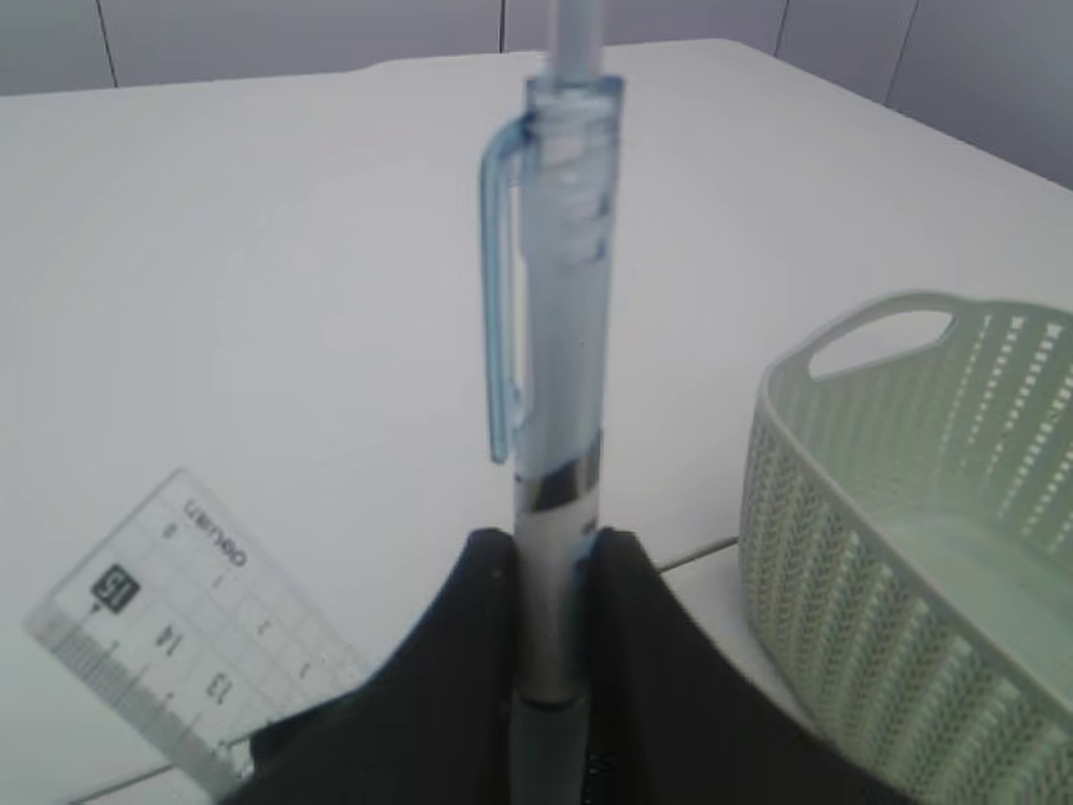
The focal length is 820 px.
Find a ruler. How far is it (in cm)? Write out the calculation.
Pixel: (186, 631)
Edge pixels: (100, 541), (272, 720)
Size in pixels = √((272 - 100)² + (720 - 541)²) = 248 px
Physical size ≈ 3.7 cm
Depth = focal length × physical size / size in pixels = 820 × 3.7 / 248 = 12.2 cm
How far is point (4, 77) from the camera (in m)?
0.76
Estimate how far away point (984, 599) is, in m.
0.30
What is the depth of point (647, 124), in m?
0.69
